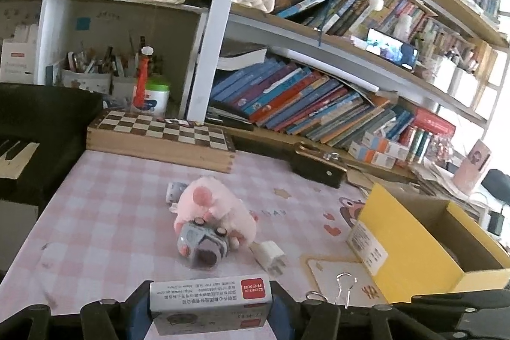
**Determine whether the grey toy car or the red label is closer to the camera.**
The red label, it seems.

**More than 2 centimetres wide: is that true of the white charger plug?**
Yes.

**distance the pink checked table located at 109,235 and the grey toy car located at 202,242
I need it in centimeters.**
roughly 12.3 centimetres

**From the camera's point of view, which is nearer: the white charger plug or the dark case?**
I'd say the white charger plug.

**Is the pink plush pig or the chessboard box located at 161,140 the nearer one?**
The pink plush pig is closest.

